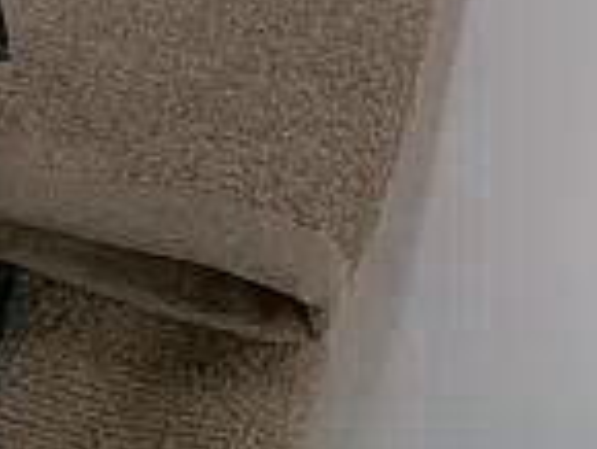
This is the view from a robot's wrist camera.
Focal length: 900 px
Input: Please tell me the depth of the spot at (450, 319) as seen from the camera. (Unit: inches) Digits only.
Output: 8.8
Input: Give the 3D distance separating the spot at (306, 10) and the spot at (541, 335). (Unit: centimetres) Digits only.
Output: 11.1
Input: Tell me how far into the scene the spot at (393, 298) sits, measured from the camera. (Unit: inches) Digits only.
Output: 8.7
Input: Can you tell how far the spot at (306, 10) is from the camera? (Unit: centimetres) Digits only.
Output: 25.4
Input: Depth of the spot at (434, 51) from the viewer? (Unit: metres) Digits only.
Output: 0.260
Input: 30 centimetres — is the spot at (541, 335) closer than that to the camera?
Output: Yep.
